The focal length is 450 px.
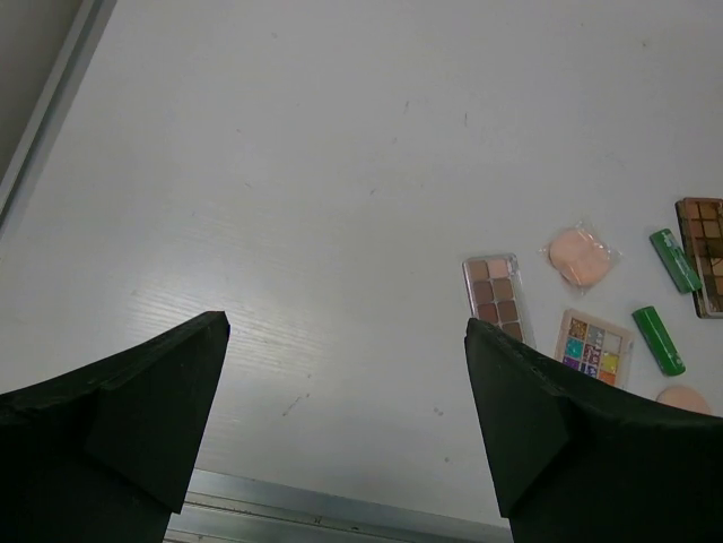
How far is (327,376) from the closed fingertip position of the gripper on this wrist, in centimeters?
24.5

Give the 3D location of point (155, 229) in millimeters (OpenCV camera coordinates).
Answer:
(-182, -41, 389)

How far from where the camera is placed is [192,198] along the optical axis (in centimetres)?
40.1

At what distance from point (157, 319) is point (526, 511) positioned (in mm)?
348

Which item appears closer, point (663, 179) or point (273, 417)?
point (273, 417)

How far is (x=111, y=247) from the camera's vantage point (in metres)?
0.38

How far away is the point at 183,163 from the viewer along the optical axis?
407mm

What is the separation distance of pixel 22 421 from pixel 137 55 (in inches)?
18.27

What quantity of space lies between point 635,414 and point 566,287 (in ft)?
1.32

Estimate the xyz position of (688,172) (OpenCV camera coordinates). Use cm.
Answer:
(36.7, -11.6, 49.3)

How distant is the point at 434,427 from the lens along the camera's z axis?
1.271ft

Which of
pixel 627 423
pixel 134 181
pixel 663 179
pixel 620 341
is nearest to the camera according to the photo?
pixel 627 423

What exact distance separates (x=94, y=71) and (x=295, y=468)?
40.6 centimetres

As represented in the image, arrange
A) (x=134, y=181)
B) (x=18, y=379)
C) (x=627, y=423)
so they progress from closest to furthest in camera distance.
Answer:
(x=627, y=423) < (x=18, y=379) < (x=134, y=181)

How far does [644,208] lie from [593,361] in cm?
18.1

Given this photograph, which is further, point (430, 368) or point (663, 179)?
point (663, 179)

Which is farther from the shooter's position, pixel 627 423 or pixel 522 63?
pixel 522 63

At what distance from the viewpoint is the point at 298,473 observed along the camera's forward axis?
1.191 ft

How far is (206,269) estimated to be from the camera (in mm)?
388

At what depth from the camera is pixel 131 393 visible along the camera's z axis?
8.9cm

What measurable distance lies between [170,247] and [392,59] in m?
0.30

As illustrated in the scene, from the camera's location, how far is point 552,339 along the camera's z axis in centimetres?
42.2

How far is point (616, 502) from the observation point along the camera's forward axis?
6.4cm

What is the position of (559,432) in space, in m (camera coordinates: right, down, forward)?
(0.035, 0.028, 0.079)

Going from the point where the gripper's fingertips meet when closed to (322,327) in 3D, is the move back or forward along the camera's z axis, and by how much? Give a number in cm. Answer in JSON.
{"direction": "forward", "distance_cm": 24.3}

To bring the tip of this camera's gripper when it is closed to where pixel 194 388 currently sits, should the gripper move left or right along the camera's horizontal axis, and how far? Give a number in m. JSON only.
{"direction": "left", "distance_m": 0.040}

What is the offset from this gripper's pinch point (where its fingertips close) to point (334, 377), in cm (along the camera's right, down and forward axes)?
(-1.7, 7.1, 23.5)
